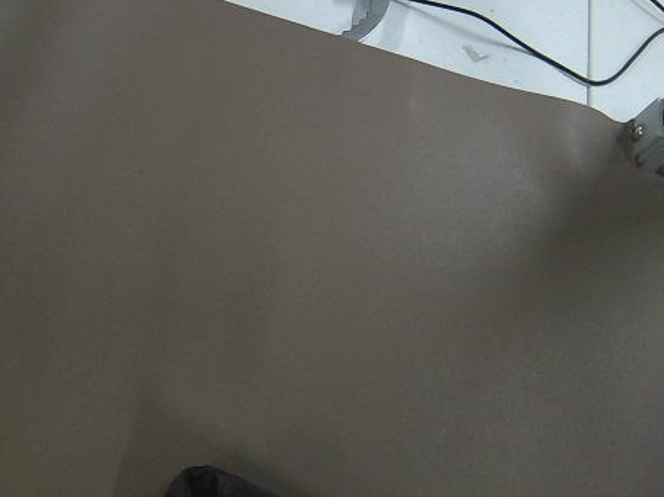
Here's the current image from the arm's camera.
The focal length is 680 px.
### How far off is the spot at pixel (600, 349) from whoever took this picture?
around 33.0 centimeters

### closer to camera: the spot at pixel (291, 139) or the spot at pixel (56, 210)?
the spot at pixel (56, 210)

### Is the spot at pixel (38, 53) less than 70 centimeters out from the lens?
yep

### closest to cam between the spot at pixel (564, 252) and the spot at pixel (203, 265)?
the spot at pixel (203, 265)

### How far is the spot at pixel (477, 445) from me, looking through this camera?
around 29.6 centimeters

### Measure the spot at pixel (564, 252) to the spot at pixel (477, 445), straight line.
around 11.0 centimeters

### what's the real distance the spot at pixel (38, 53) to the spot at pixel (600, 349)
around 30.5 centimeters

